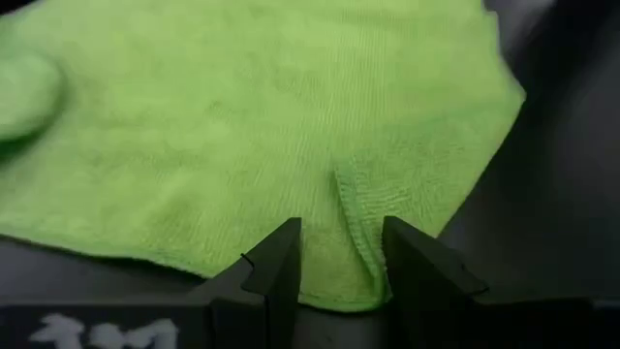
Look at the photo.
> For my depth test, please say which of the point at (499,68) and the point at (387,192) is the farther object.
It's the point at (499,68).
> The point at (314,59) — depth (inches)?
Its depth is about 6.9 inches.
> i need the depth for the point at (115,163)
(Unit: inches)
It's 4.9 inches away.
> Need to know how much deeper the point at (172,34) is than the point at (322,314). (Unit: inches)
The point at (172,34) is farther by 3.5 inches.
> What distance separates the point at (579,264) from the camera (inches)?
Somewhere near 4.4 inches.
